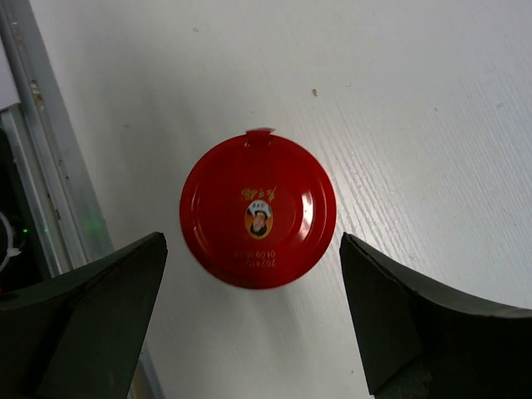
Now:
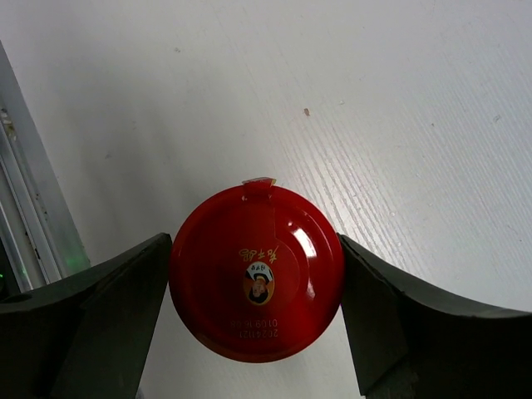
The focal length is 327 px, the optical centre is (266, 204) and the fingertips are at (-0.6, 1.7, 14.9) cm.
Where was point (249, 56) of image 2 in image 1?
[264, 38]
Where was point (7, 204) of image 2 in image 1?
[33, 168]
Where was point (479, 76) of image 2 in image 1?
[484, 63]
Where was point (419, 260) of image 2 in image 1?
[414, 238]
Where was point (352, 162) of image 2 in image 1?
[355, 141]
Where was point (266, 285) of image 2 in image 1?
[265, 221]
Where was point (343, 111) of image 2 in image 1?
[350, 93]
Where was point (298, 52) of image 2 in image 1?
[309, 36]
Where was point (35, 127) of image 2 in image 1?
[61, 98]
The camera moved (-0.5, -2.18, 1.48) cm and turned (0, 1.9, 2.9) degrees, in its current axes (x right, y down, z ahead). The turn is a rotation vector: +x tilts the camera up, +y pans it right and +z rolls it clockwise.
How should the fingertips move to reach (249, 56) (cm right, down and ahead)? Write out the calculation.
Match in image 1: (264, 38)
Lens distortion: small
Without the rotation = (264, 38) rotated by (0, -1.9, -2.9) degrees = (245, 38)
Shift in y = 38 - 56 = -18 px
Pixels from centre = 38 - 204 = -166 px
Depth = (focal length * move down - pixels from centre * move ahead) / shift = (327 * (-2.18) - (-166) * 1.48) / (-18) = (-712.86 - (-245.68)) / (-18) = -467.18 / (-18) = 26.0 cm
Right of the camera ~ -1.3 cm
Down from the camera ~ -11.9 cm
Offset = (right, down, depth) - fingertips = (-1.3, -11.9, 26.0) - (-0.6, 1.7, 14.9) = (-0.7, -13.6, 11.1) cm
Between the fingers? no
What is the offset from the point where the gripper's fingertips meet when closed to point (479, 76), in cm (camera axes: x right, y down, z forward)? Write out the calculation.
Match in image 1: (484, 63)
Lens distortion: small
Without the rotation = (484, 63) rotated by (0, -1.9, -2.9) degrees = (461, 56)
Shift in y = 56 - 76 = -20 px
Pixels from centre = 56 - 204 = -148 px
Depth = (focal length * move down - pixels from centre * move ahead) / shift = (327 * (-2.18) - (-148) * 1.48) / (-20) = (-712.86 - (-219.04)) / (-20) = -493.82 / (-20) = 24.7 cm
Right of the camera ~ 16.3 cm
Down from the camera ~ -9.9 cm
Offset = (right, down, depth) - fingertips = (16.3, -9.9, 24.7) - (-0.6, 1.7, 14.9) = (16.9, -11.6, 9.8) cm
Between the fingers? no
